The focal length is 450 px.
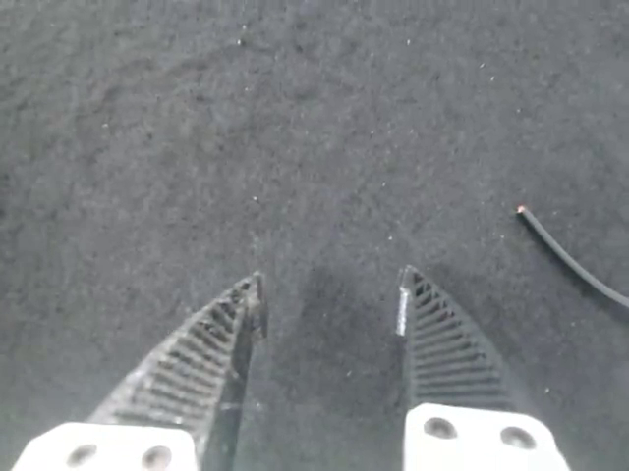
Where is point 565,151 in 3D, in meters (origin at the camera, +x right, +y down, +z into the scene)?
(0.089, -0.027, 0.156)

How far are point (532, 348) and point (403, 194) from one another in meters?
0.07

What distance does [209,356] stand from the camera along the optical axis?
9.5cm

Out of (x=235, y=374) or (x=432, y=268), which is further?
(x=432, y=268)

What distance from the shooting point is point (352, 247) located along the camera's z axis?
149mm

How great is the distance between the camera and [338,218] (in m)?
0.15

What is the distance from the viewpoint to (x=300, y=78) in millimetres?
152

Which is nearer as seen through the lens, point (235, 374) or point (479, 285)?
point (235, 374)

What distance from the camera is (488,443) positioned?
73 mm

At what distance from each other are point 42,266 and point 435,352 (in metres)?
0.12

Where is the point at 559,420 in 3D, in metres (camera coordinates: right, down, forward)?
(0.083, 0.064, 0.149)

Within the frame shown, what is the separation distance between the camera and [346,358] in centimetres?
14.7

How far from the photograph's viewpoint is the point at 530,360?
5.90 inches

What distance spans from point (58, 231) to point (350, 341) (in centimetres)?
10.1

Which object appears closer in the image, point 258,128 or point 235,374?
point 235,374

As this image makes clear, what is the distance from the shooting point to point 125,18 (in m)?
0.15

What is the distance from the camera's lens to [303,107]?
0.497 ft

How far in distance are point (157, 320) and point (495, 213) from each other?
0.12 metres

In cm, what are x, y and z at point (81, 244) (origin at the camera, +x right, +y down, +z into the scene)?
(-7.3, 0.5, 14.4)

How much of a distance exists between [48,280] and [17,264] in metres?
0.01

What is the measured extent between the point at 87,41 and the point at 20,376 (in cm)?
11.0
